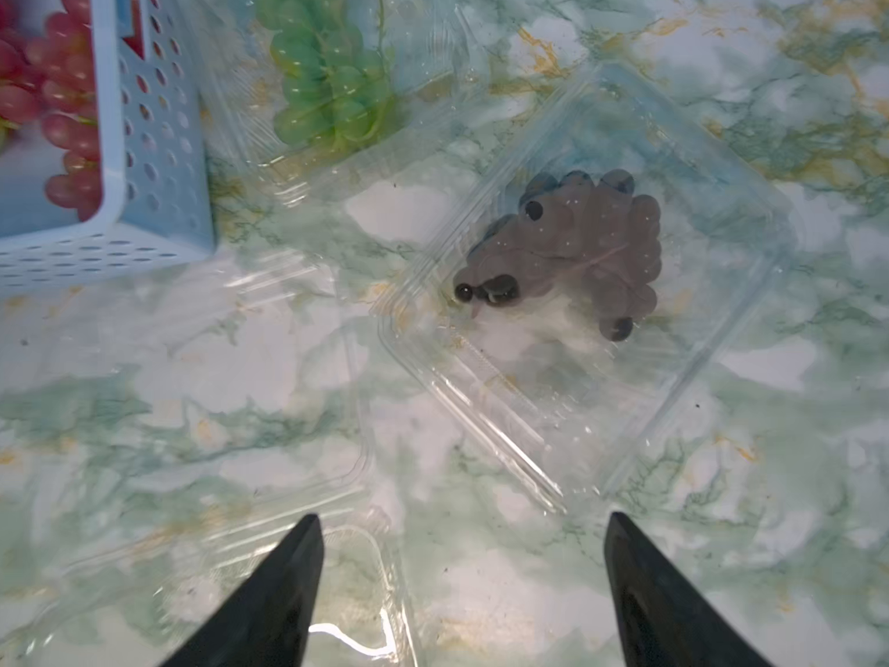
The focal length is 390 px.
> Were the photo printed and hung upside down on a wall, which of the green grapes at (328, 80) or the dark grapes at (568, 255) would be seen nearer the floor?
the green grapes
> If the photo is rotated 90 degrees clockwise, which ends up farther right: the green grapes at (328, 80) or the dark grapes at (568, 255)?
the green grapes
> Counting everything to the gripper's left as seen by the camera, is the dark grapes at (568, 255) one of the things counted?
no
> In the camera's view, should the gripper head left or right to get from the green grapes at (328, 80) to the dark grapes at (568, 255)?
right
